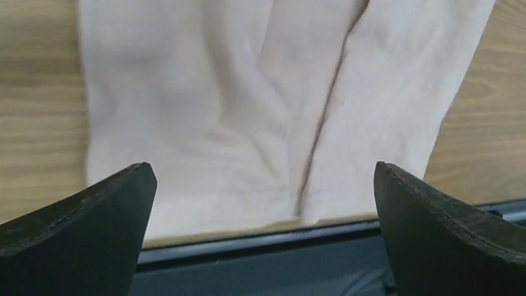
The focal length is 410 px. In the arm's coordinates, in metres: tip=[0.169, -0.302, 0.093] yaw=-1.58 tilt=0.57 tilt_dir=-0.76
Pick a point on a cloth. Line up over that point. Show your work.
Cloth: at (282, 24)
Where the gripper would land: (204, 90)
Error right in the picture ~ 0.045 m
Error up in the picture ~ 0.031 m
Picture right, in the arm's axes = (cos(yaw), sin(yaw)) = (cos(-1.58), sin(-1.58)) = (-0.009, -1.000)
Picture up, in the arm's axes = (-sin(yaw), cos(yaw)) = (1.000, -0.009)
Move = error right * picture right + error up * picture up = 0.045 * (-0.009, -1.000) + 0.031 * (1.000, -0.009) = (0.031, -0.045) m
Target = tip + move = (0.169, -0.302) + (0.031, -0.045) = (0.200, -0.347) m
Distance to move = sqrt(0.031**2 + (-0.045)**2) = 0.055 m
Lined up before the move (within 0.02 m)? 0.055 >= 0.02, so no
